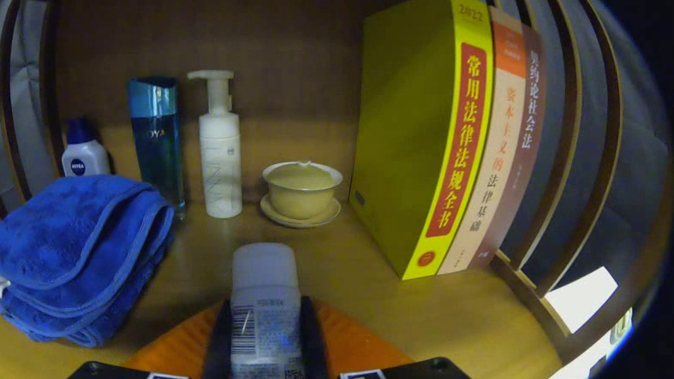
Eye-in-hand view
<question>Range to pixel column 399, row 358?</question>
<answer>Roughly 8.3cm</answer>
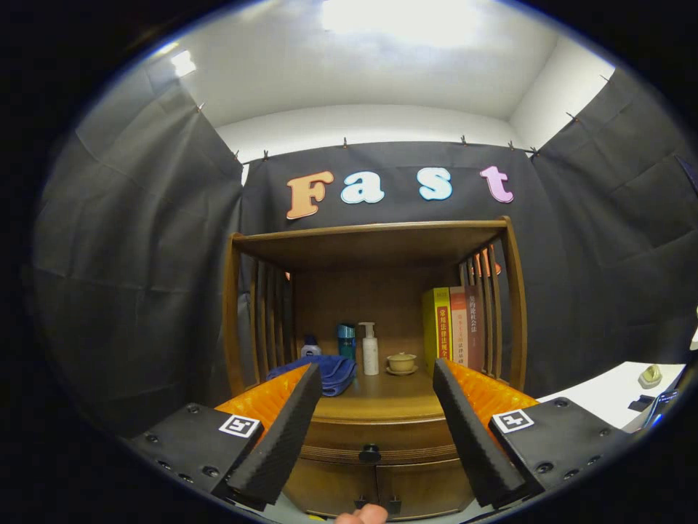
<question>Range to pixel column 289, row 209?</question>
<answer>Roughly 137.8cm</answer>
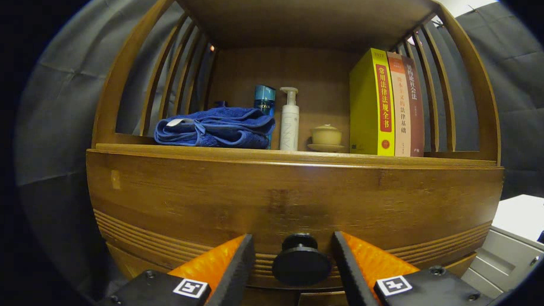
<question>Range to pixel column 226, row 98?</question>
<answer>Roughly 55.7cm</answer>
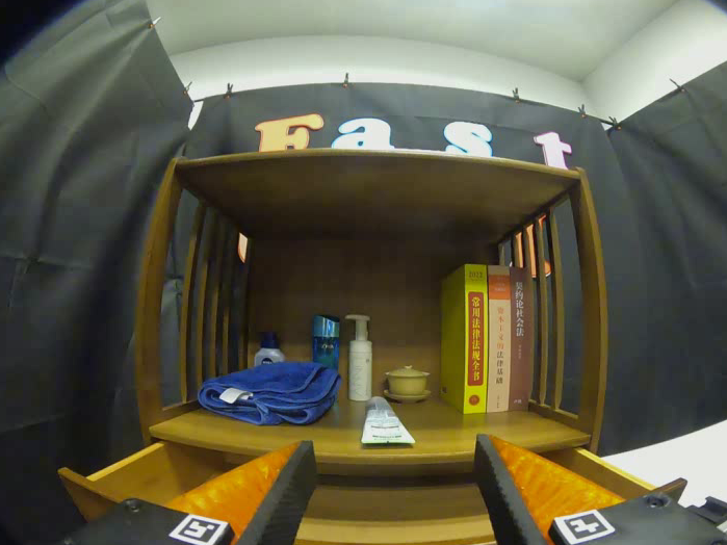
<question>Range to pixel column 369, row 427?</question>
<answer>Roughly 35.3cm</answer>
